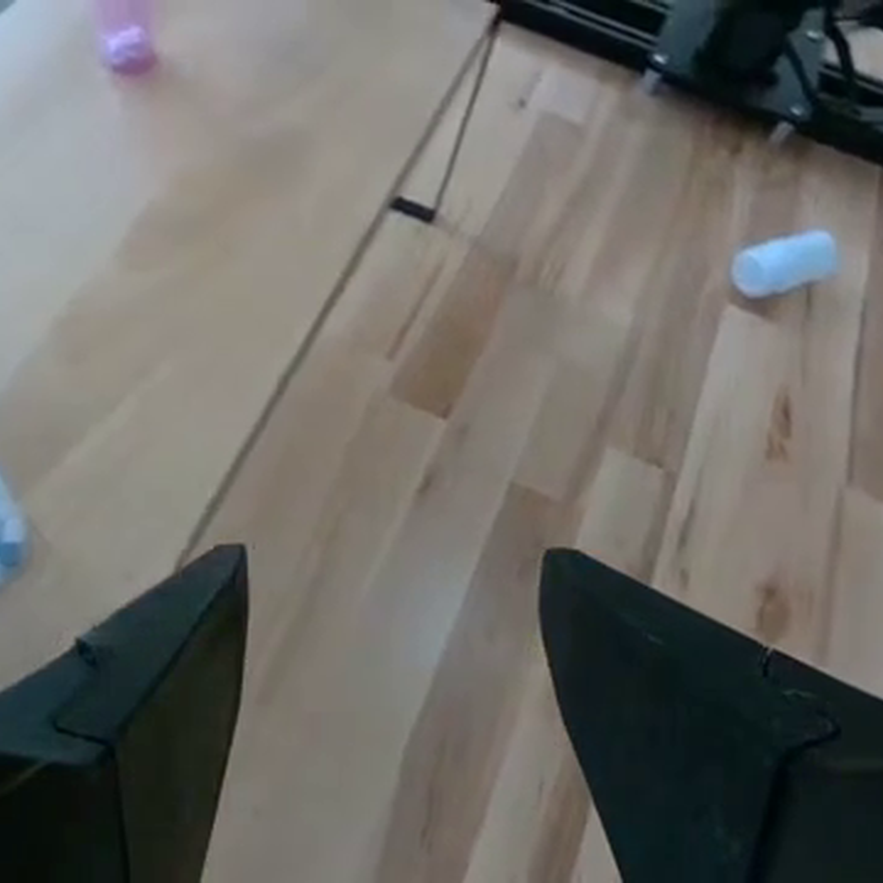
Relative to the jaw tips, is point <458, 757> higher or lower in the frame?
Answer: lower
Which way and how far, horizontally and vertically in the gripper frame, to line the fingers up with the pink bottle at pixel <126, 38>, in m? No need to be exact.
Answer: left by 0.10 / up by 0.10
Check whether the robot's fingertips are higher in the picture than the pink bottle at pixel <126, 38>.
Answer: no
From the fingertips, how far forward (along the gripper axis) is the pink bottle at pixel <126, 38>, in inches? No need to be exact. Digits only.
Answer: 11
